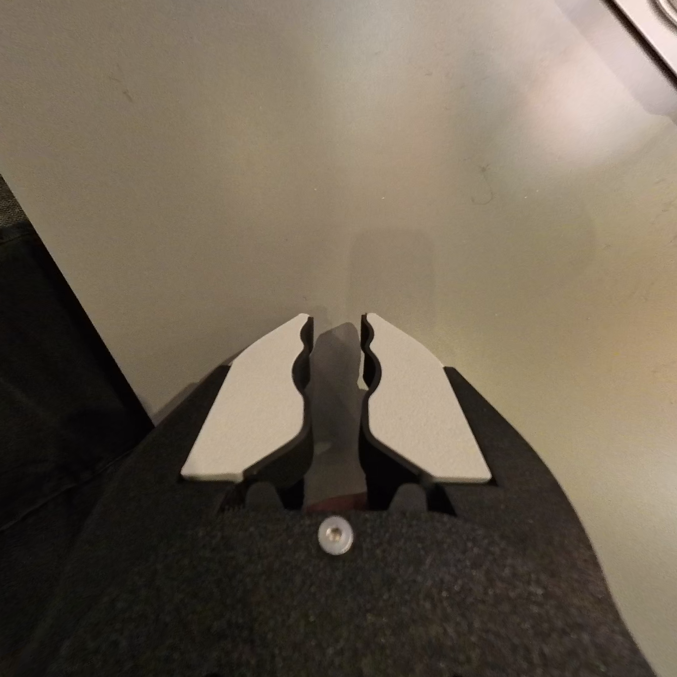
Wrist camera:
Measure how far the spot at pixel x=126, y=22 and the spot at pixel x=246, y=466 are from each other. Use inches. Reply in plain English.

Best guess: 10 inches.

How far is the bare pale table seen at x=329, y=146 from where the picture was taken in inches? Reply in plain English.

That's 7 inches.

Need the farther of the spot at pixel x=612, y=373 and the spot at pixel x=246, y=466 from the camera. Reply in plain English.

The spot at pixel x=612, y=373 is more distant.

